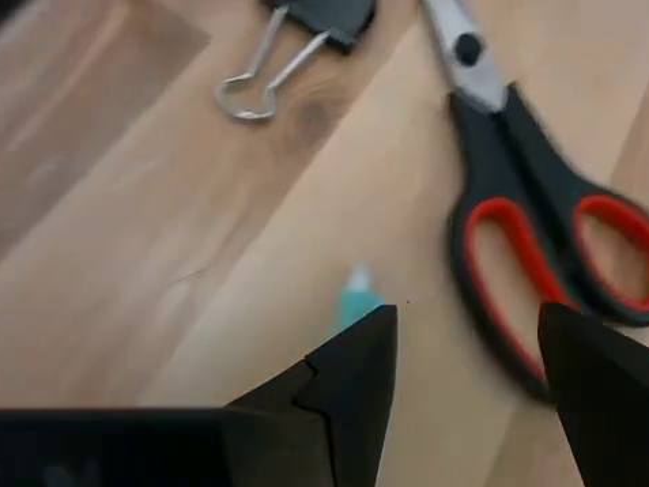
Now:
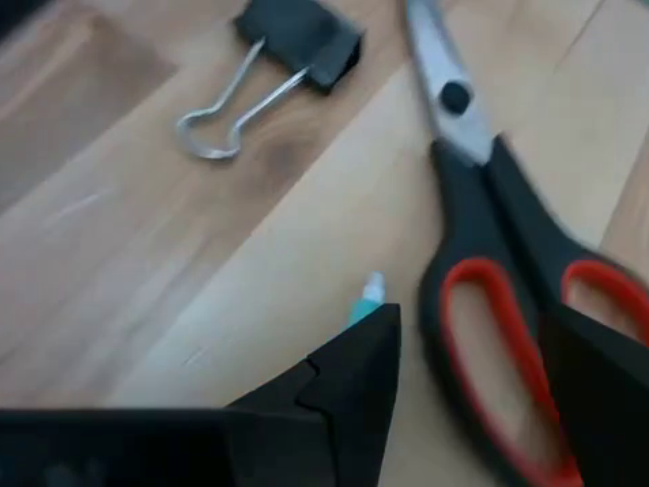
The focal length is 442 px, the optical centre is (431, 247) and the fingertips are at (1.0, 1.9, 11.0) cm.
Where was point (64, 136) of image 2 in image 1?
[119, 108]
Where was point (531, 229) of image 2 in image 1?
[543, 169]
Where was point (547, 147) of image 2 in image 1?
[556, 92]
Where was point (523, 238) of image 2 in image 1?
[534, 179]
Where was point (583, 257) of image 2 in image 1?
[593, 193]
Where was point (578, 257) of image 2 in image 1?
[589, 194]
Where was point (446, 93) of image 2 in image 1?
[459, 45]
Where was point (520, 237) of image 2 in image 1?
[532, 178]
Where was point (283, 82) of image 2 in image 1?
[307, 44]
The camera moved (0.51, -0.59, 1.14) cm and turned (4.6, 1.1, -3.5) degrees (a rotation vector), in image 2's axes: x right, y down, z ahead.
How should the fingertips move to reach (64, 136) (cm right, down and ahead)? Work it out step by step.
In image 1: (119, 108)
Lens distortion: small
Corrected for the turn = (119, 108) rotated by (-4.6, -1.1, 3.5) degrees = (122, 126)
Shift in x = 122 − 64 = 58 px
Pixels from centre = 122 − 431 = -309 px
Depth = (focal length × move right − pixels from centre × move ahead) / shift = (442 × 0.51 − (-309) × 1.14) / 58 = (225.42 − (-352.26)) / 58 = 577.68 / 58 = 10.0 cm
Right of the camera = (x − centre x) × depth / focal length = (64 − 431) × 10.0 / 442 = -8.3 cm
Down from the camera = (y − centre y) × depth / focal length = (136 − 247) × 10.0 / 442 = -2.5 cm
Offset = (right, down, depth) − fingertips = (-8.3, -2.5, 10.0) − (1.0, 1.9, 11.0) = (-9.3, -4.4, -1.0) cm
Between the fingers? no
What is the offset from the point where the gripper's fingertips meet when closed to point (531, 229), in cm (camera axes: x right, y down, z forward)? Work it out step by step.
In image 1: (543, 169)
Lens distortion: small
Corrected for the turn = (543, 169) rotated by (-4.6, -1.1, 3.5) degrees = (536, 212)
Shift in y = 212 − 229 = -17 px
Pixels from centre = 212 − 247 = -35 px
Depth = (focal length × move down − pixels from centre × move ahead) / shift = (442 × (-0.59) − (-35) × 1.14) / (-17) = (-260.78 − (-39.9)) / (-17) = -220.88 / (-17) = 13.0 cm
Right of the camera = (x − centre x) × depth / focal length = (531 − 431) × 13.0 / 442 = 2.9 cm
Down from the camera = (y − centre y) × depth / focal length = (229 − 247) × 13.0 / 442 = -0.5 cm
Offset = (right, down, depth) − fingertips = (2.9, -0.5, 13.0) − (1.0, 1.9, 11.0) = (1.9, -2.4, 2.0) cm
Between the fingers? no
